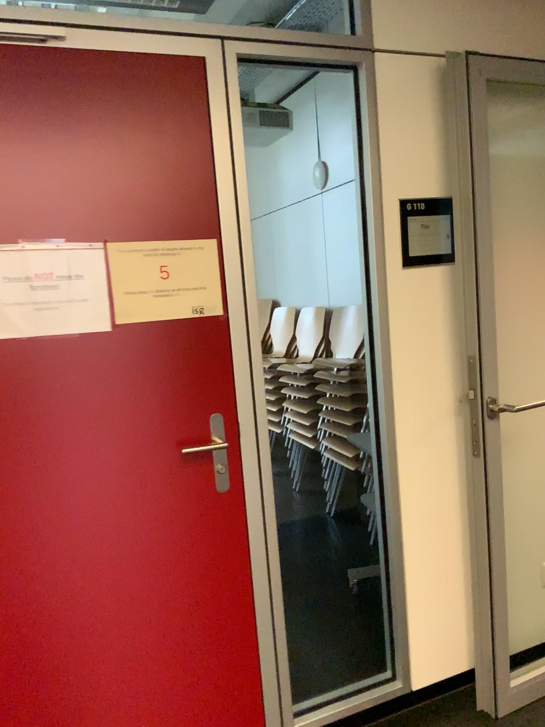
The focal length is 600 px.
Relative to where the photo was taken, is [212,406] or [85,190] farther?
[212,406]

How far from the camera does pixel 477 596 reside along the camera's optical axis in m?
2.01

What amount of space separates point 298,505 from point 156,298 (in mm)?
2314

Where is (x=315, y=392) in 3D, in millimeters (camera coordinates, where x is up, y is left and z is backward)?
(-222, -267, -3678)

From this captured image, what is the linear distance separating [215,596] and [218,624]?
0.09 m

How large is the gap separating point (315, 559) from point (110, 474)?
1.94m

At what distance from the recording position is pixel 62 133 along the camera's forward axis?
149cm

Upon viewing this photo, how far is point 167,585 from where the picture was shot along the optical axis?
5.51 ft

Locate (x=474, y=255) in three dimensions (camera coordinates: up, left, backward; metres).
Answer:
(0.30, -0.61, -1.80)

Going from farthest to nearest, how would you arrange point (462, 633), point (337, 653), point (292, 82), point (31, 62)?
point (292, 82) > point (337, 653) > point (462, 633) > point (31, 62)

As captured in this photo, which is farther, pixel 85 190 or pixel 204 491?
pixel 204 491

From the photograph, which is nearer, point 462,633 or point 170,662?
point 170,662

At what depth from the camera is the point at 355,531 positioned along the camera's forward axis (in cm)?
335

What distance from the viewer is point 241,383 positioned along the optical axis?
173 cm

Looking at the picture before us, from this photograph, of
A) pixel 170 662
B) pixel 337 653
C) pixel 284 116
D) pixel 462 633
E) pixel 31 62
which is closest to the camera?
pixel 31 62

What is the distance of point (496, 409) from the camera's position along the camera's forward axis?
1.92 meters

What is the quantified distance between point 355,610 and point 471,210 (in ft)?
6.12

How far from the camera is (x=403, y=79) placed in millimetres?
1863

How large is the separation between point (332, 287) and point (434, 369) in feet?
7.14

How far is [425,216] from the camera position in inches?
74.2

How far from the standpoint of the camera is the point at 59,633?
1574 millimetres

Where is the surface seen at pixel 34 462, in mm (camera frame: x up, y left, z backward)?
(-271, 598, -1519)

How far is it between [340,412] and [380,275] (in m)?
1.72
